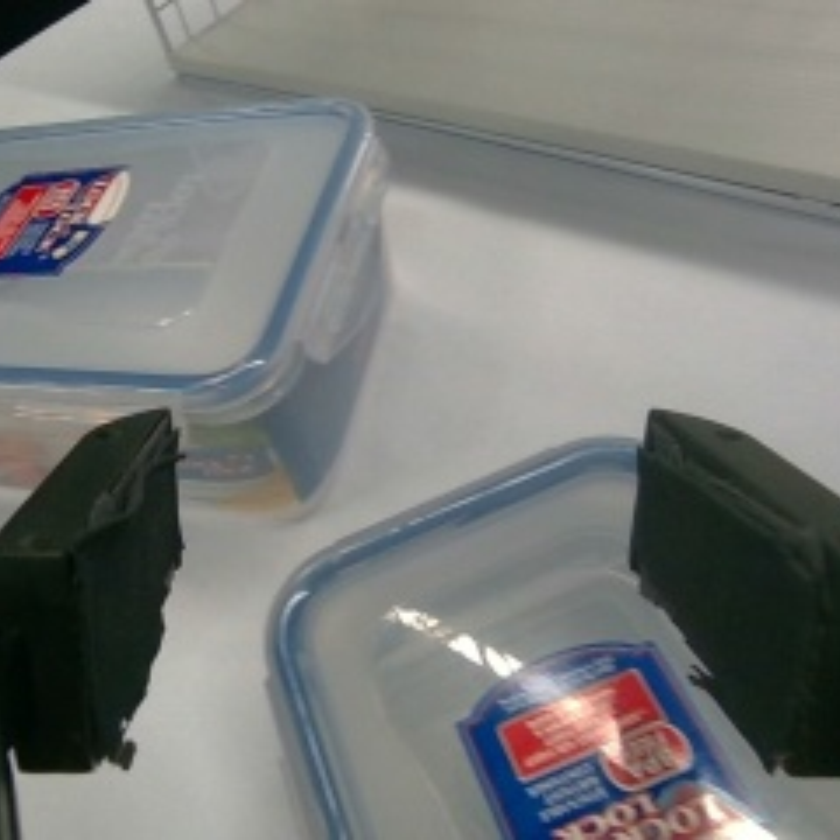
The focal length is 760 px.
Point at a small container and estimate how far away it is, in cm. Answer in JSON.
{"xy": [78, 271], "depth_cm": 21.1}
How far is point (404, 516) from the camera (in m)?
0.160
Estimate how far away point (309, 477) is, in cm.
23.0
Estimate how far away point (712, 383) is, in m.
0.224
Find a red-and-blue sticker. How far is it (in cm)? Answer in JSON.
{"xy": [596, 761], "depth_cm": 12.1}
